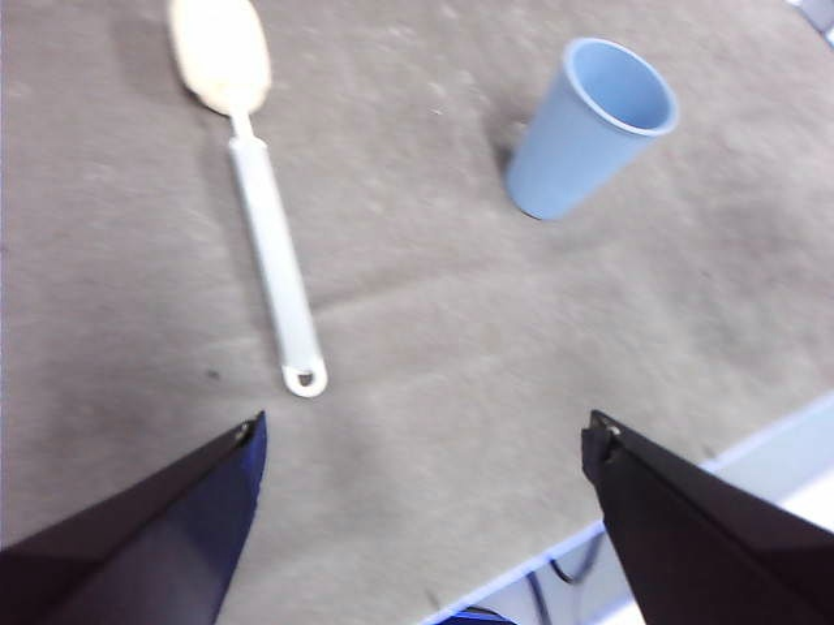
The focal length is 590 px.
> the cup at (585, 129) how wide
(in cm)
I'd put it at 7.2 cm.
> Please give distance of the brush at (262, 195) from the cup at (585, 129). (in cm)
Best guess: 19.5 cm.
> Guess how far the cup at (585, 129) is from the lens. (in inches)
Close to 13.9 in.
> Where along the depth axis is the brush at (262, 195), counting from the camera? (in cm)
The brush at (262, 195) sits about 34.5 cm away.
